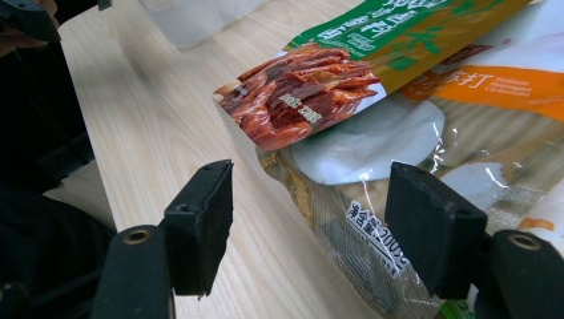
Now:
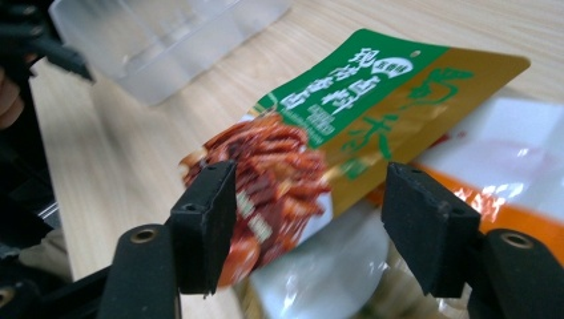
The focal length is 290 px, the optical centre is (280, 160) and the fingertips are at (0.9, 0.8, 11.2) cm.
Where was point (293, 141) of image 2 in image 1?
[335, 57]
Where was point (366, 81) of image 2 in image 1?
[403, 14]
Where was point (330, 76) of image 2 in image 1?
[365, 15]
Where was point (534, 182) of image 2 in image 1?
out of view
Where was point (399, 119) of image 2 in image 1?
[444, 28]
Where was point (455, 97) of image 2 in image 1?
[501, 4]
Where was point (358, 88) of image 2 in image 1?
[395, 19]
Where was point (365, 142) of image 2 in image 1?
[410, 48]
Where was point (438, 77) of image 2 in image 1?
out of view
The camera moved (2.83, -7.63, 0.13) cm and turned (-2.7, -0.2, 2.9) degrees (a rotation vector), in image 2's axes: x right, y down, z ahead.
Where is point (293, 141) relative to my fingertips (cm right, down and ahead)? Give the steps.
Same point in image 1: (335, 57)
Lens distortion: small
Corrected for the turn = (335, 57) rotated by (2.7, 0.2, -2.9) degrees = (331, 39)
Shift in y = 39 − 141 = -102 px
Pixels from centre = 39 − 160 = -121 px
Depth = (focal length × move down − pixels from centre × move ahead) ÷ shift = (290 × (-7.63) − (-121) × 0.13) ÷ (-102) = (-2212.7 − (-15.73)) ÷ (-102) = -2196.97 ÷ (-102) = 21.5 cm
Right of the camera = (x − centre x) × depth ÷ focal length = (293 − 280) × 21.5 ÷ 290 = 1.0 cm
Down from the camera = (y − centre y) × depth ÷ focal length = (141 − 160) × 21.5 ÷ 290 = -1.4 cm
From the fingertips = (right, down, depth) − fingertips = (1.0, -1.4, 21.5) − (0.9, 0.8, 11.2) = (0.1, -2.2, 10.3) cm
Is that point where the fingertips would close? no
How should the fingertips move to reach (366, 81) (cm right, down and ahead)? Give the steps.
Same point in image 1: (403, 14)
Lens distortion: small
Corrected for the turn = (403, 14) rotated by (2.7, 0.2, -2.9) degrees = (399, -10)
Shift in y = -10 − 81 = -91 px
Pixels from centre = -10 − 160 = -170 px
Depth = (focal length × move down − pixels from centre × move ahead) ÷ shift = (290 × (-7.63) − (-170) × 0.13) ÷ (-91) = (-2212.7 − (-22.1)) ÷ (-91) = -2190.6 ÷ (-91) = 24.1 cm
Right of the camera = (x − centre x) × depth ÷ focal length = (366 − 280) × 24.1 ÷ 290 = 7.1 cm
Down from the camera = (y − centre y) × depth ÷ focal length = (81 − 160) × 24.1 ÷ 290 = -6.6 cm
From the fingertips = (right, down, depth) − fingertips = (7.1, -6.6, 24.1) − (0.9, 0.8, 11.2) = (6.2, -7.4, 12.9) cm
Is that point where the fingertips would close? no
